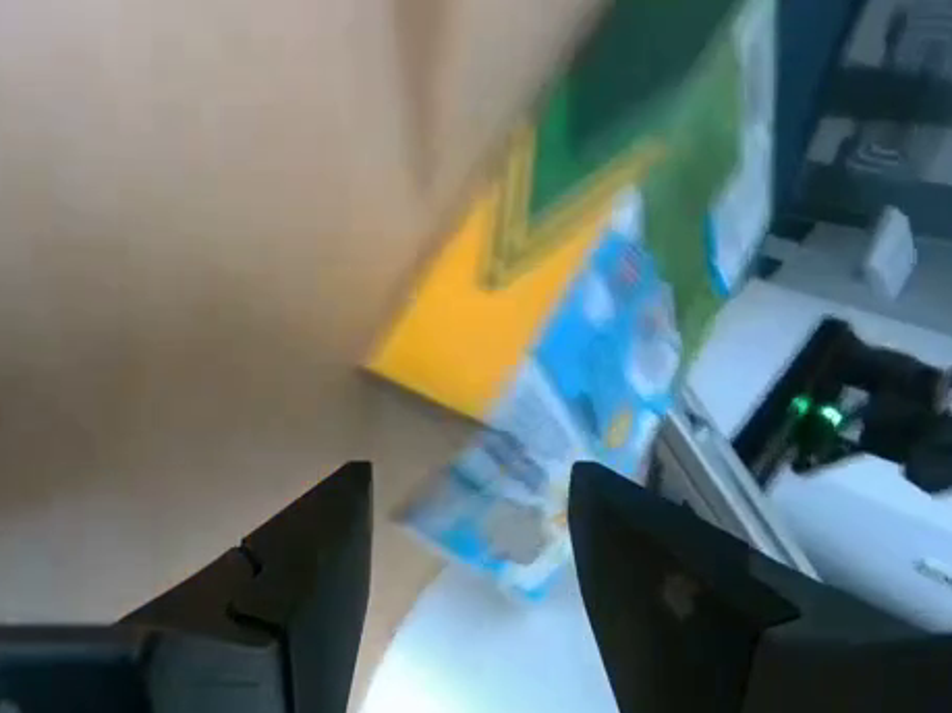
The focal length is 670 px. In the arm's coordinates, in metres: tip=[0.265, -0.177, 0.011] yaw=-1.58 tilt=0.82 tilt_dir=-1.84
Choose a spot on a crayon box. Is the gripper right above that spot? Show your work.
Crayon box: pixel (480, 311)
Spot straight below the gripper: (344, 413)
Gap right in the image ~ 0.028 m
Gap up in the image ~ 0.015 m
Image right, in the arm's axes = (cos(yaw), sin(yaw)) = (cos(-1.58), sin(-1.58)) = (-0.009, -1.000)
Image up, in the arm's axes = (-sin(yaw), cos(yaw)) = (1.000, -0.009)
Move = gap right * image right + gap up * image up = 0.028 * (-0.009, -1.000) + 0.015 * (1.000, -0.009) = (0.015, -0.028) m
Goal = tip + move = (0.265, -0.177) + (0.015, -0.028) = (0.280, -0.205) m
Distance to move = sqrt(0.015**2 + (-0.028)**2) = 0.032 m
Lined up (within 0.02 m)? 0.032 >= 0.02, so no
